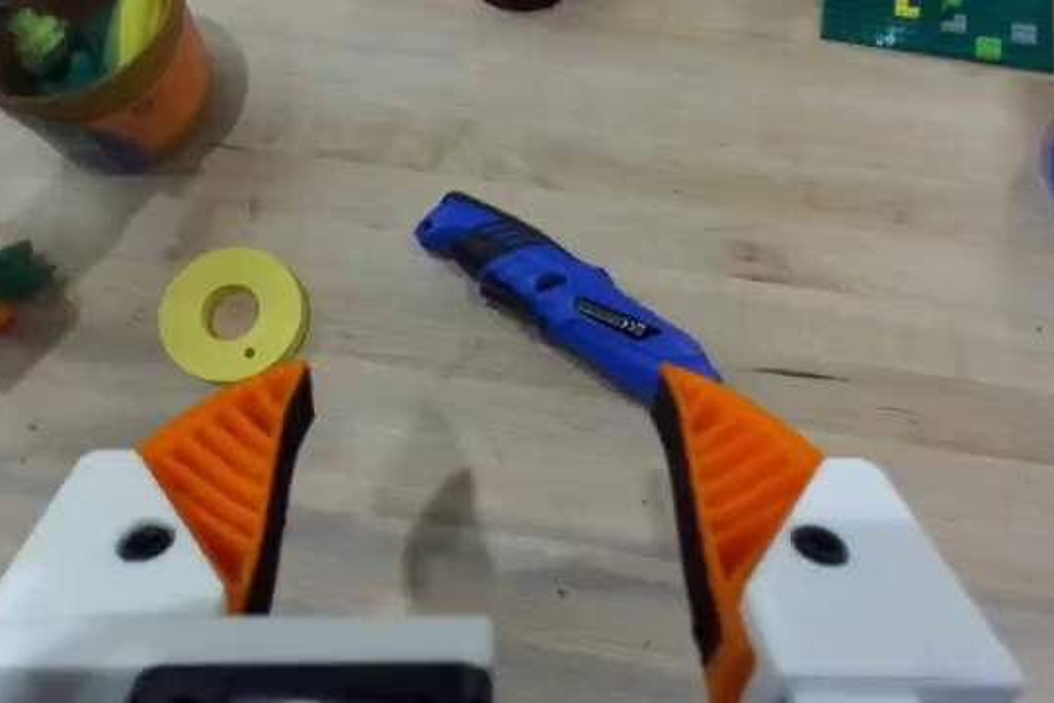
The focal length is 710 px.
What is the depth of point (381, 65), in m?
0.515
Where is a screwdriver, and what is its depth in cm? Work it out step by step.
Pixel: (563, 303)
Edges: (543, 338), (595, 266)
Span in the image = √((595 - 543)² + (338 - 266)²) = 89 px
Real span ≈ 5.4 cm
Depth = focal length × real span / span in the image = 710 × 5.4 / 89 = 43.1 cm
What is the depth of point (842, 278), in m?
0.461
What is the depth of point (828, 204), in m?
0.477
